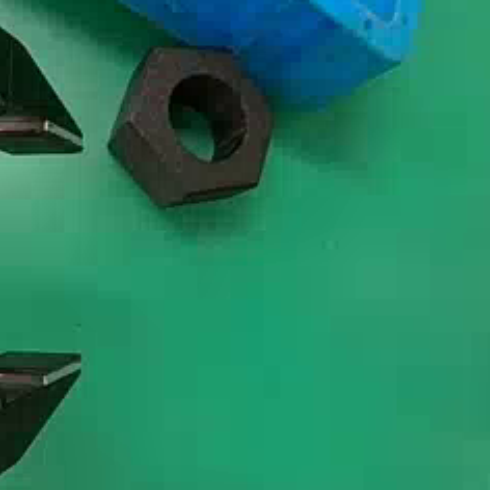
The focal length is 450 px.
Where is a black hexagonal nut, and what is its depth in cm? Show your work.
Location: (189, 77)
Opposite edges: (174, 205), (213, 50)
Span in pixels = √((213 - 174)² + (205 - 50)²) = 160 px
Physical span ≈ 9.4 cm
Depth = focal length × physical span / span in pixels = 450 × 9.4 / 160 = 26.4 cm
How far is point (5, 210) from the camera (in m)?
0.246
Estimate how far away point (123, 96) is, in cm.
27.7
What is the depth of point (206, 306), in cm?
30.5
